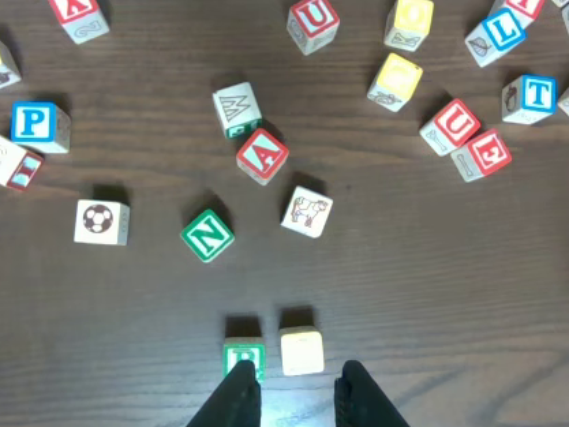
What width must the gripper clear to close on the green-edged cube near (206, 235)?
2.9 centimeters

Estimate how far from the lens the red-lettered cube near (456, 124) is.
35.2 centimeters

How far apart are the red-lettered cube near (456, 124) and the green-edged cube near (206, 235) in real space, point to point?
21.4 centimeters

